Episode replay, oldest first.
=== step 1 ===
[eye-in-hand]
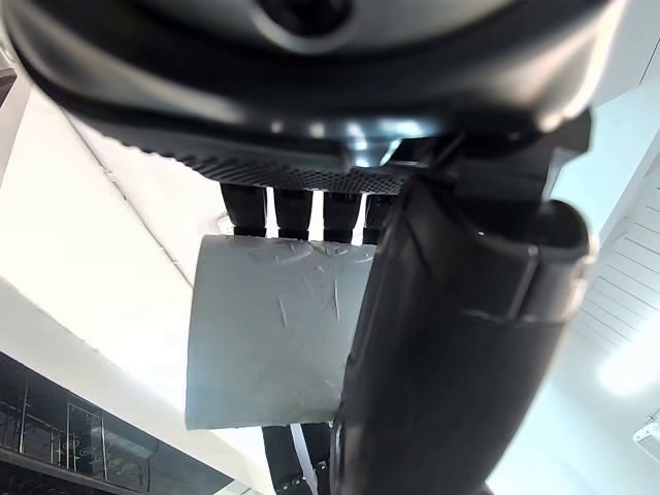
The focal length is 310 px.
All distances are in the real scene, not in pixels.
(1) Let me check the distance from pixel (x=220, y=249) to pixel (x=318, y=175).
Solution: Around 5.6 cm
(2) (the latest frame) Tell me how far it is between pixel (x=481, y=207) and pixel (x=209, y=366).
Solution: Around 9.7 cm
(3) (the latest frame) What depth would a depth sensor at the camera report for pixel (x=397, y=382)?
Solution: Around 6.6 cm
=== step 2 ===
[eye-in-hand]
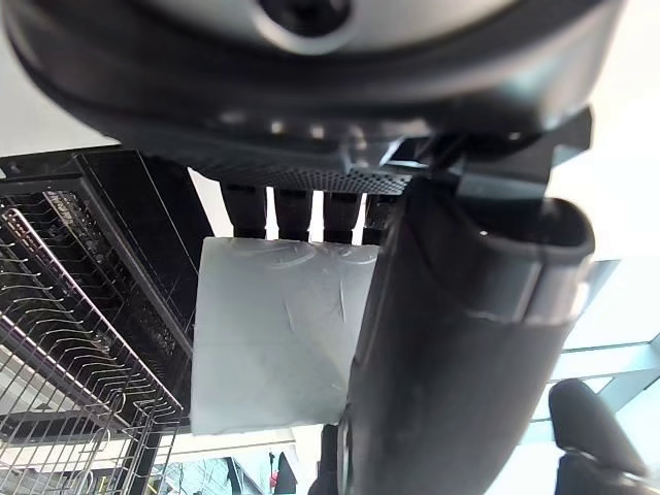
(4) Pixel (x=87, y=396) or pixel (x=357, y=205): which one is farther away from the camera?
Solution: Pixel (x=87, y=396)
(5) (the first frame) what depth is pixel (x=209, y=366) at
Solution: Around 10.5 cm
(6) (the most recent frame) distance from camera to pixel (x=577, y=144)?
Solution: Around 5.3 cm
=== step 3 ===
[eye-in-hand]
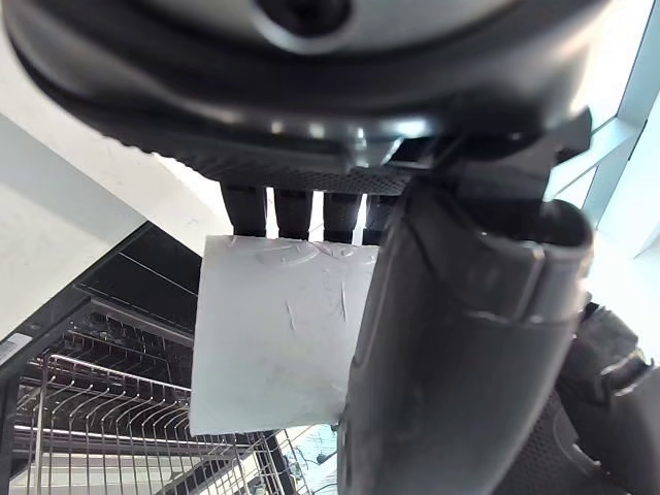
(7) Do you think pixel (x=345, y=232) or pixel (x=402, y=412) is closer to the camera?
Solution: Pixel (x=402, y=412)
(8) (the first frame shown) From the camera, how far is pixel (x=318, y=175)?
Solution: Around 8.0 cm
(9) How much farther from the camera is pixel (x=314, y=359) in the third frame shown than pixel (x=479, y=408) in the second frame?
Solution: 5.7 cm
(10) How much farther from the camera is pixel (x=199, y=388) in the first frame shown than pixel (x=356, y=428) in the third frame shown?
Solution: 2.6 cm
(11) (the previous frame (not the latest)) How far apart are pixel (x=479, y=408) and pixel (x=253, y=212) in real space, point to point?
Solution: Around 9.9 cm
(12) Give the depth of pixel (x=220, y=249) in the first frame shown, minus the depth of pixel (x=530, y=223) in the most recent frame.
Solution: 6.5 cm
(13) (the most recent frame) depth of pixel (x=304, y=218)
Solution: Around 12.6 cm
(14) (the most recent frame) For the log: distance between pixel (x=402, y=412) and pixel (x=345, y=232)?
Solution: Around 8.0 cm
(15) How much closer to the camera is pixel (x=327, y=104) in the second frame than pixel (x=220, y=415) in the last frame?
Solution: 5.8 cm
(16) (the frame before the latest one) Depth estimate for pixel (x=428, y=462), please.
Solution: Around 6.5 cm
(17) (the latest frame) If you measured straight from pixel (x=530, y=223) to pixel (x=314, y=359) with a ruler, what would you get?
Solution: Around 8.6 cm
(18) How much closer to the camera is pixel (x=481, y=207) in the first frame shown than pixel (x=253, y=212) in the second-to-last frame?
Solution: 6.9 cm
